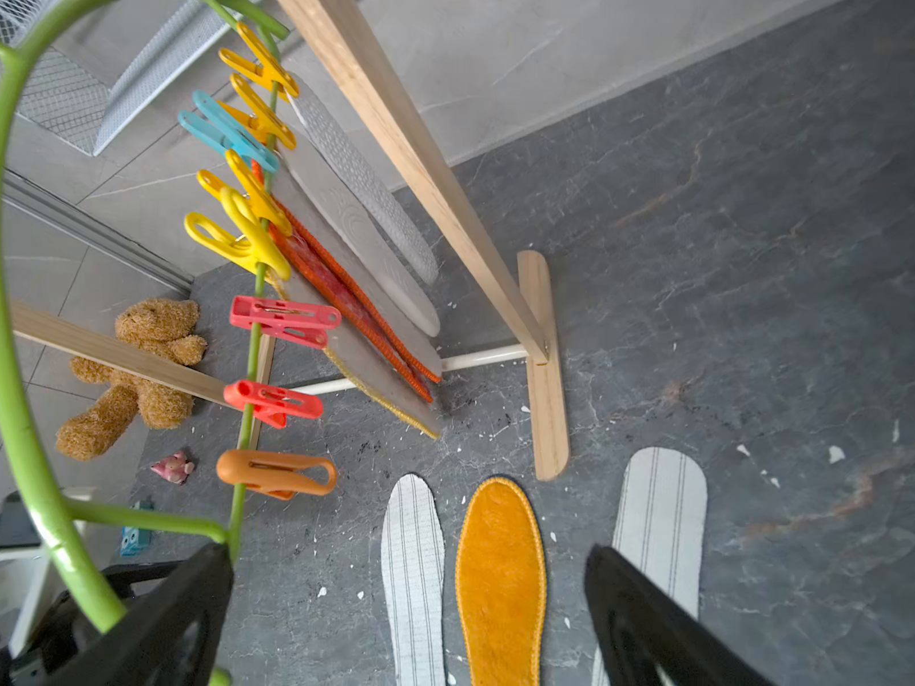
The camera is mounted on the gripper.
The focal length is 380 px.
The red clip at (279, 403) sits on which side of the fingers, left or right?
Left, that's it.
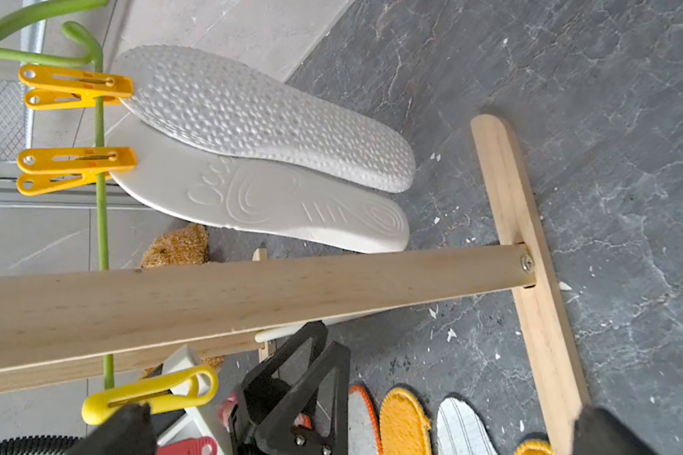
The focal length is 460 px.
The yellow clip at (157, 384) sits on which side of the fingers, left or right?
Left, that's it.
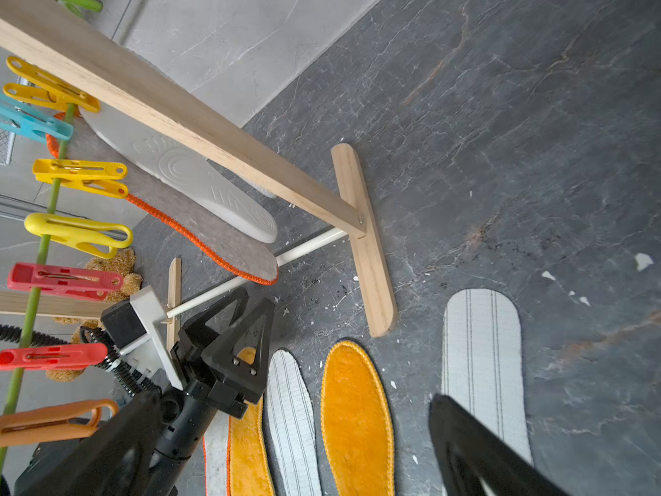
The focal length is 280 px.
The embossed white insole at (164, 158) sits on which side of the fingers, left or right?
Left, that's it.
